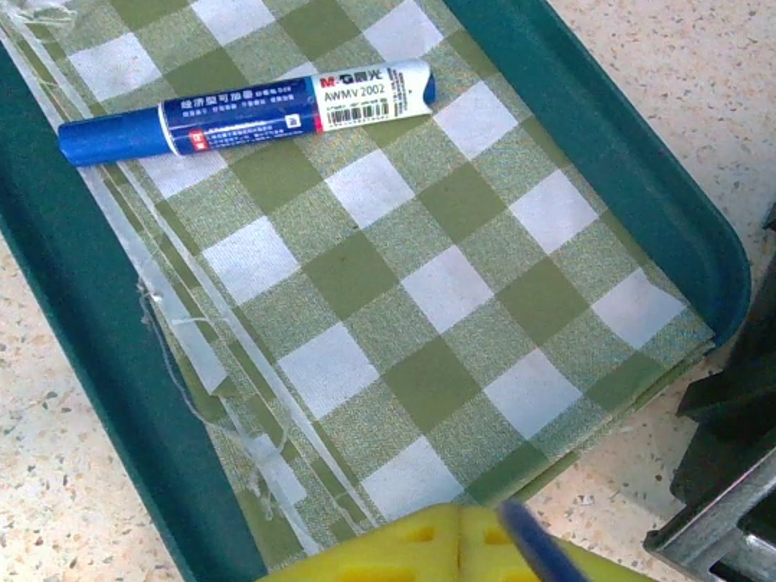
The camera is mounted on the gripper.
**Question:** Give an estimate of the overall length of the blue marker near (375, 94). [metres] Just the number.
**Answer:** 0.127

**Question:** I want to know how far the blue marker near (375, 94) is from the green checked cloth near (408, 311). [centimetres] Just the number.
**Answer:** 7.9

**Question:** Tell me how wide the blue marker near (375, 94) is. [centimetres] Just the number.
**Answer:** 1.8

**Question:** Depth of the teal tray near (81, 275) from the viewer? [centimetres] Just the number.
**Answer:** 18.3

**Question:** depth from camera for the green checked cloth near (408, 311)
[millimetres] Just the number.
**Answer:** 195

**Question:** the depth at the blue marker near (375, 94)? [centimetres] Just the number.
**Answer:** 19.9

